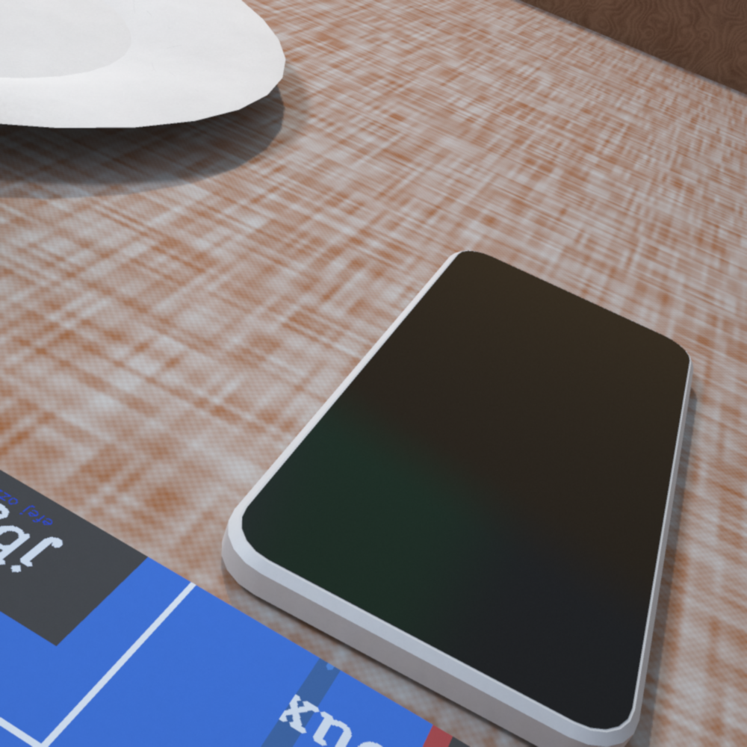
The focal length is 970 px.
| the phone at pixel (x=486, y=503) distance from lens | 18.8 centimeters. |
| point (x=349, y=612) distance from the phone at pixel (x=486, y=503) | 4.4 centimeters. |
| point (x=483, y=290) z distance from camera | 26.5 centimeters. |
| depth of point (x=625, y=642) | 16.8 centimeters. |
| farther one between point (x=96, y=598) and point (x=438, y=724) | Point (x=438, y=724). |
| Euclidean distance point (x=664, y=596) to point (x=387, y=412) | 6.7 centimeters. |
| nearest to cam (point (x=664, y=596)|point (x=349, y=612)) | Point (x=349, y=612). |
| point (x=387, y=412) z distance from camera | 20.3 centimeters. |
